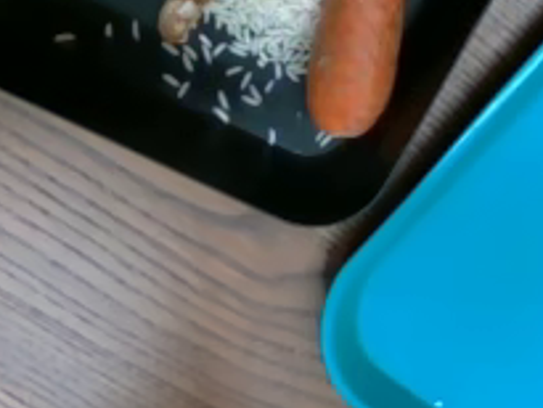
is pixel [313, 83] more distant from the lens than pixel [321, 290] -> no
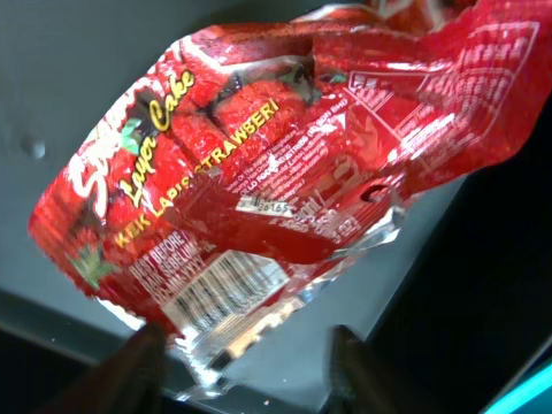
is pixel [35, 132] more distant from the lens than pixel [487, 28] -> yes
